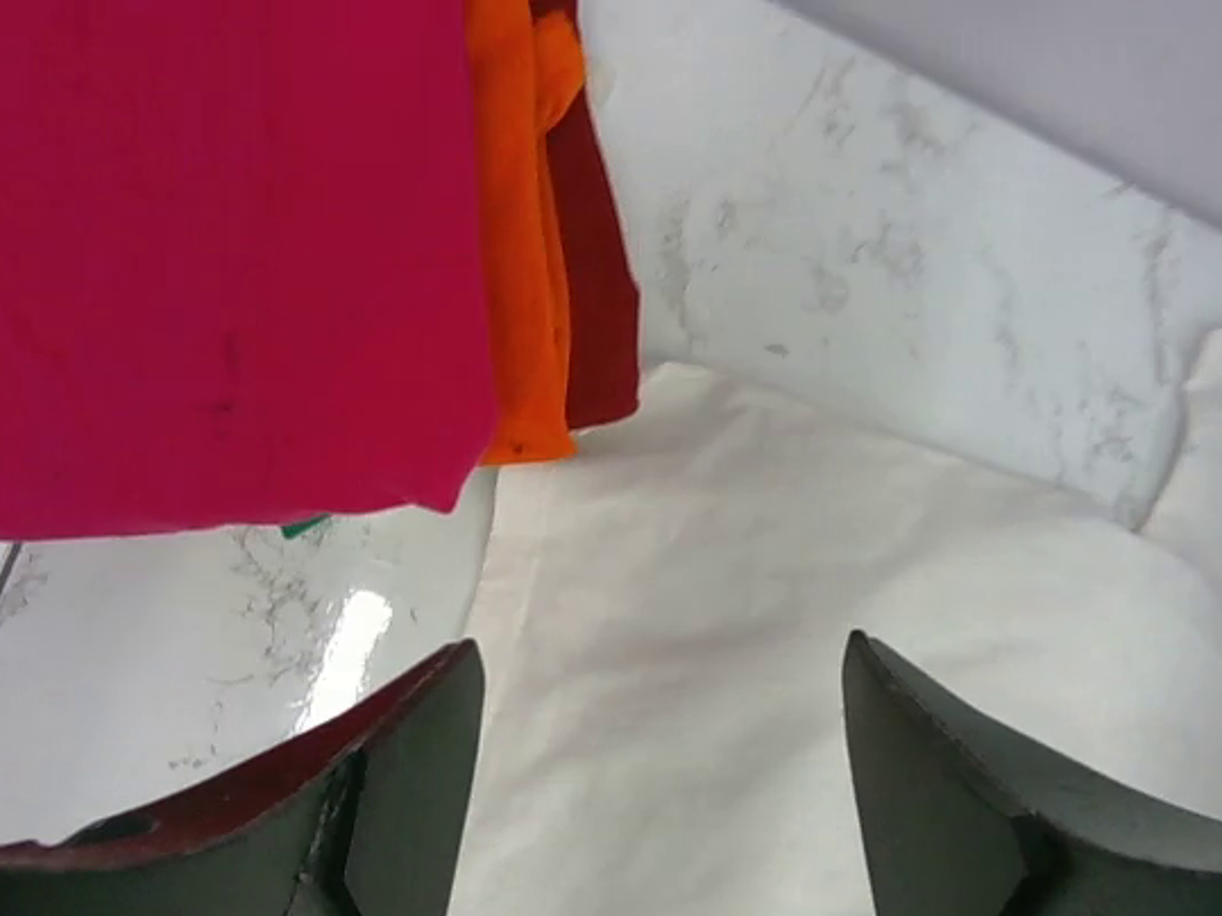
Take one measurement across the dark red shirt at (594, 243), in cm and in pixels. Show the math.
Physical span ~ 14.2 cm
Edge pixels: (583, 93), (607, 421)
Span in the image = sqrt((607 - 583)**2 + (421 - 93)**2) = 329 px
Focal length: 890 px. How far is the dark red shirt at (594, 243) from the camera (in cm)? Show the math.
Depth = focal length * physical span / span in the image = 890 * 14.2 / 329 = 38.4 cm
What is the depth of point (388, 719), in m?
0.10
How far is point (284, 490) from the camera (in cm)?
30.2
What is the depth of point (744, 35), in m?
0.45
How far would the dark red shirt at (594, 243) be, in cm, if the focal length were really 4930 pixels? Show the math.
Depth = focal length * physical span / span in the image = 4930 * 14.2 / 329 = 212.8 cm
